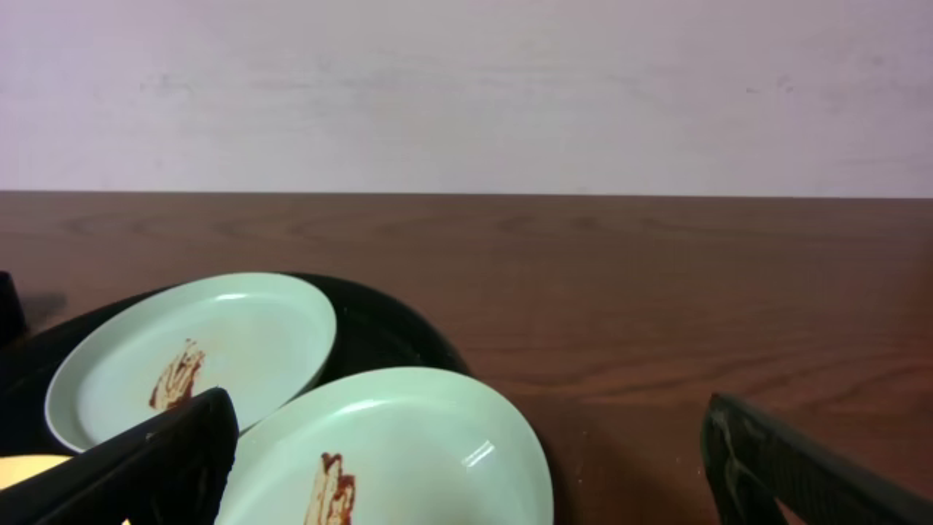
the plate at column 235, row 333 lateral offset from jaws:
17.3 centimeters to the left
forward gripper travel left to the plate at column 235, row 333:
22.8 centimeters
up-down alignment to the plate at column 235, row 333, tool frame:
12.7 centimeters down
